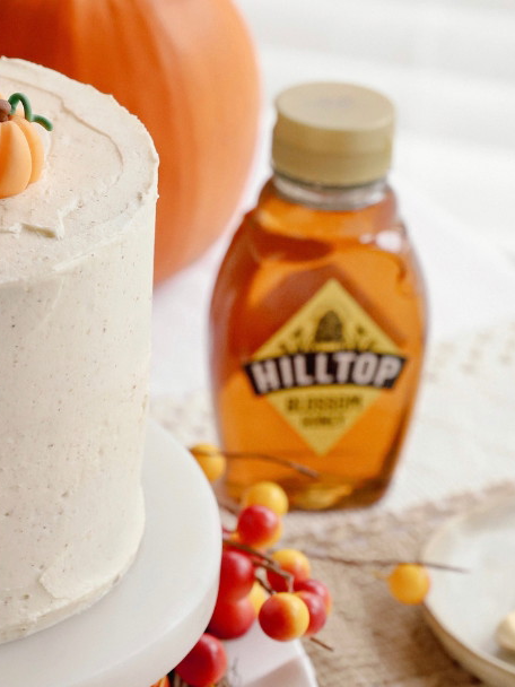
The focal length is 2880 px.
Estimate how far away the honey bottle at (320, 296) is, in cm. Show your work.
Edge pixels: (317, 81), (317, 511)
True size ~ 15.1 cm
Apparent size = 511 - 81 = 430 px
Distance from the camera = focal length * true size / apparent size = 2880 * 15.1 / 430 = 101.1 cm
